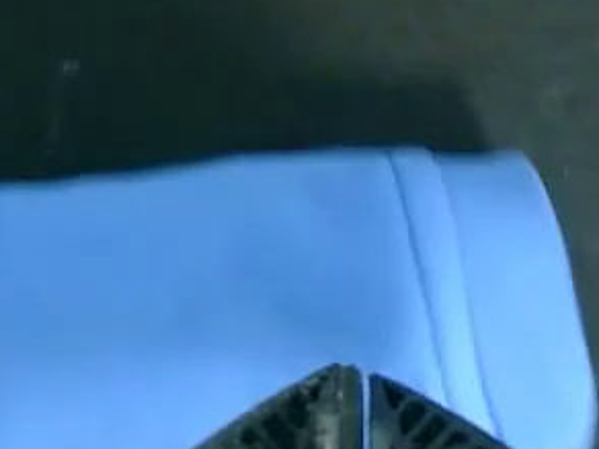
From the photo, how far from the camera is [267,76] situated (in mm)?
172

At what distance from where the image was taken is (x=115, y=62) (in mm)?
175

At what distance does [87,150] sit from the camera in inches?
6.91

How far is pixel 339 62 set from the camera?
17.1cm

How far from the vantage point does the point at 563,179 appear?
167 millimetres

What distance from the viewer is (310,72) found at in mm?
172

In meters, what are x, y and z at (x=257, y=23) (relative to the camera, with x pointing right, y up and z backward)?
(-0.007, 0.037, -0.173)

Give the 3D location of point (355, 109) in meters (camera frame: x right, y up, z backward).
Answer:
(0.010, 0.021, -0.171)

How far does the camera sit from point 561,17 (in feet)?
0.55

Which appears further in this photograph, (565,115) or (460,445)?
(565,115)

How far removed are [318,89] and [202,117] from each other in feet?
0.07

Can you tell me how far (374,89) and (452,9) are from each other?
0.02 meters

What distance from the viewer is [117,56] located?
0.17 meters

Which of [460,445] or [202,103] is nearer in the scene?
[460,445]

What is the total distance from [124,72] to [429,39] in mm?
56

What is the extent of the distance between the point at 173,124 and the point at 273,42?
24 mm

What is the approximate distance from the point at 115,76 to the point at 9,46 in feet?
0.06

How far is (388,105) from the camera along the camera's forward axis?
0.17 m

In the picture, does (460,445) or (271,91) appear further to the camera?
(271,91)

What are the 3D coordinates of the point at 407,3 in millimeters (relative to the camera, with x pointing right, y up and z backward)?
(20, 41, -170)

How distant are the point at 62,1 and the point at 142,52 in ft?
0.06
